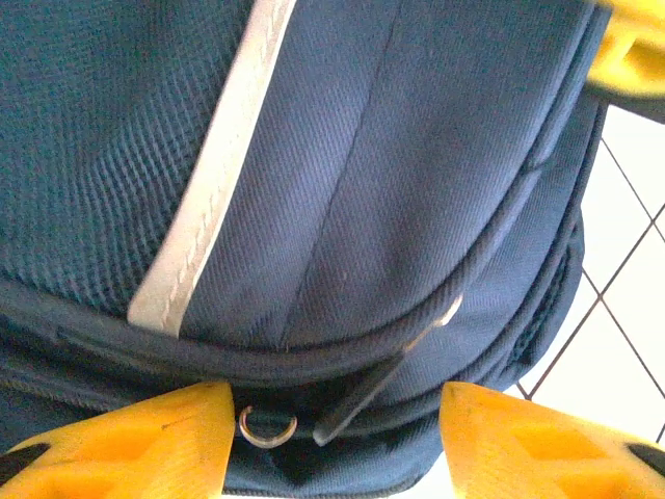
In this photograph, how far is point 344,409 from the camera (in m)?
0.092

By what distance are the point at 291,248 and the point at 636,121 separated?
1.279 ft

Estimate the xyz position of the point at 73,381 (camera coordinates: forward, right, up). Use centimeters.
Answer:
(8.3, -5.3, -2.6)

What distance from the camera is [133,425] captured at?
0.232 feet

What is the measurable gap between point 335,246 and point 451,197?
2.5cm

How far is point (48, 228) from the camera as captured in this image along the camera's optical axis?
7.5 centimetres

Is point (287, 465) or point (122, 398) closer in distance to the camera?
point (122, 398)

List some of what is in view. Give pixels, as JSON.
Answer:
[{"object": "small metal ring", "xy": [267, 426]}]

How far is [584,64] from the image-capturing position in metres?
0.076

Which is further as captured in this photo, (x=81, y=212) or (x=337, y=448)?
(x=337, y=448)

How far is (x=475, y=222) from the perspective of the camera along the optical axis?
82mm

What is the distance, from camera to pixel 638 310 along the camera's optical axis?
11.70 inches

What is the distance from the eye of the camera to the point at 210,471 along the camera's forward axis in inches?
3.06

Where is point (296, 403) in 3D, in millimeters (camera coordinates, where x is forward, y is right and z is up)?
(94, -8, -35)

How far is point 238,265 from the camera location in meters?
0.077

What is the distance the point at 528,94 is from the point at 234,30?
0.056 metres

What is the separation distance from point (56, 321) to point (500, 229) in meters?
0.087
